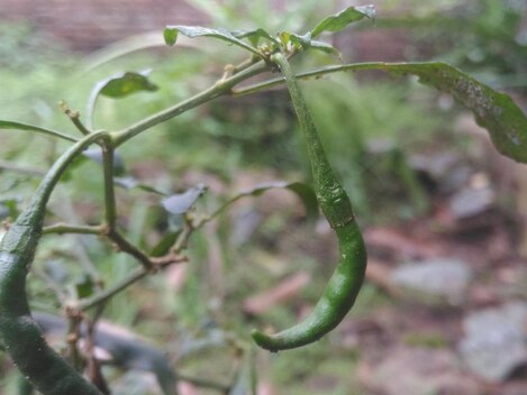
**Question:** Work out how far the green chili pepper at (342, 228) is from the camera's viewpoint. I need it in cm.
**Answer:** 23.5

